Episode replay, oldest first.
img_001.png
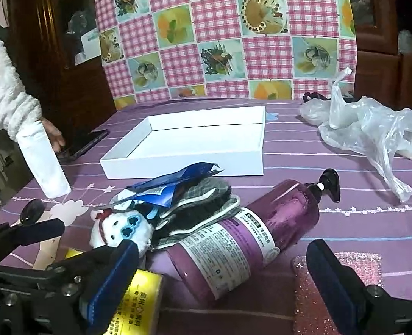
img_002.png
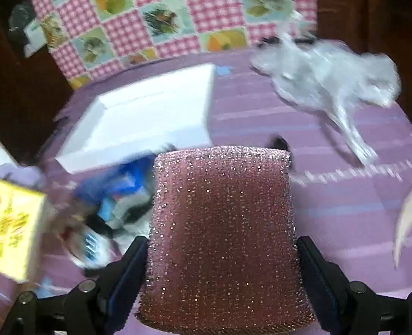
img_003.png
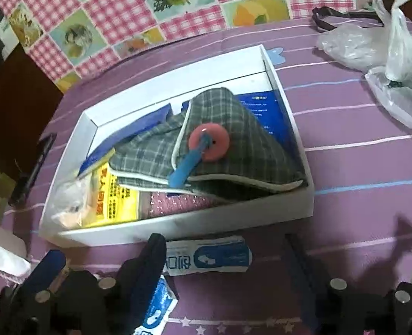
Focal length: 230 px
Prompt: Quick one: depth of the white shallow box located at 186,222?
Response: 0.149 m

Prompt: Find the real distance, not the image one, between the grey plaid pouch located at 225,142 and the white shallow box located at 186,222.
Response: 0.057 m

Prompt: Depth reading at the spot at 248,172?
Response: 0.126 m

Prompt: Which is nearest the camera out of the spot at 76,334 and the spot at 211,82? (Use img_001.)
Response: The spot at 76,334

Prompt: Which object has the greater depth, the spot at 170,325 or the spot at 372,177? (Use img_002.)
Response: The spot at 372,177

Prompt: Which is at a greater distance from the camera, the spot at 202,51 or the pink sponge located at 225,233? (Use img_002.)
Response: The spot at 202,51

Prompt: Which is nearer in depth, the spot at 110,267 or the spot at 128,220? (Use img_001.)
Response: The spot at 110,267

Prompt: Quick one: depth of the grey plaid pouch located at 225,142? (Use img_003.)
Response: 0.134 m

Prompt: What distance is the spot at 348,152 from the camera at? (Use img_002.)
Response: 0.233 m

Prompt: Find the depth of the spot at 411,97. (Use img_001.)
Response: 0.435 m

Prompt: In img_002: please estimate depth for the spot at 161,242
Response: 0.104 m

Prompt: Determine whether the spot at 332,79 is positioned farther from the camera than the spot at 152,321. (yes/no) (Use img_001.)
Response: Yes

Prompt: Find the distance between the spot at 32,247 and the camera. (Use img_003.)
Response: 0.254 m

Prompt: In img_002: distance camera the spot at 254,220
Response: 0.108 m

